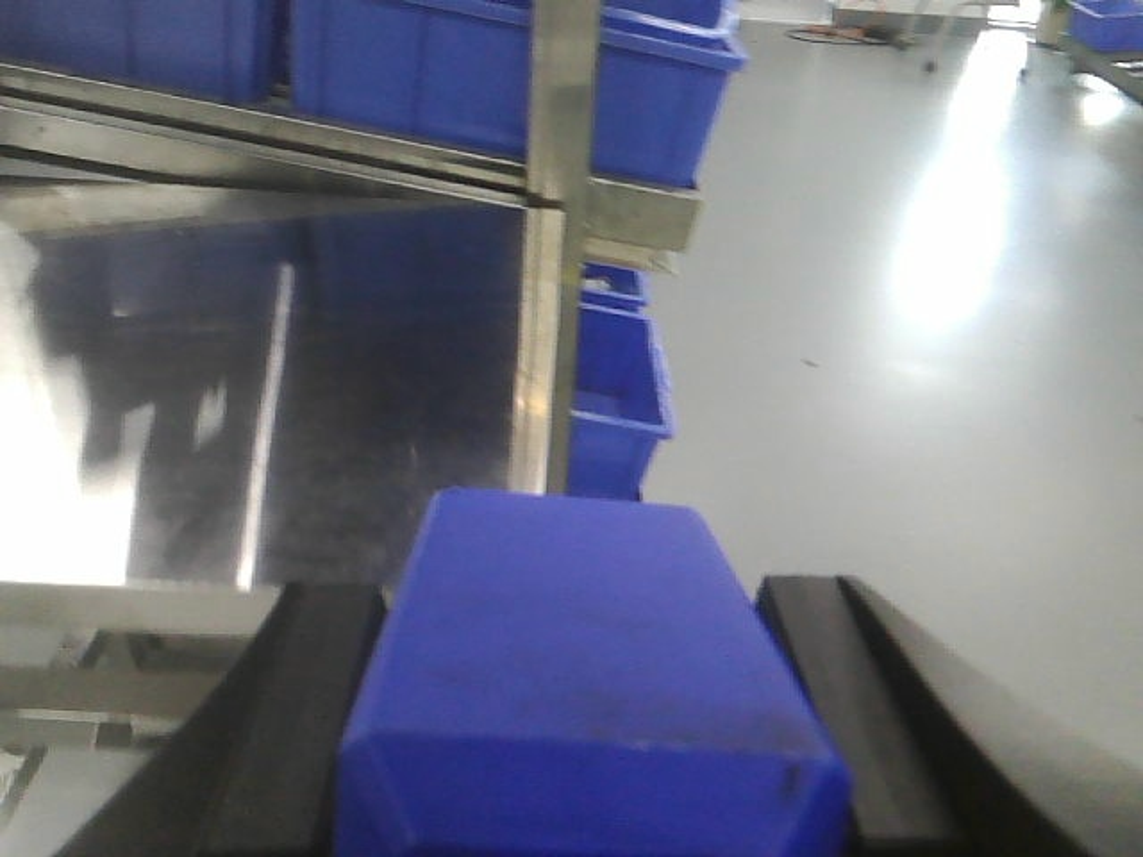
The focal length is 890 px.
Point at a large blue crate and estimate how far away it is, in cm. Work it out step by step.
Position in the image: (581, 691)
Edge pixels: (367, 673), (788, 673)
Span in the image = 788 - 367 = 421 px
True span: about 3.9 cm
Distance = focal length * true span / span in the image = 890 * 3.9 / 421 = 8.2 cm
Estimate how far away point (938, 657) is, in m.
0.093
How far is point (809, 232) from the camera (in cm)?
249.6
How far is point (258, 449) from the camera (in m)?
0.553
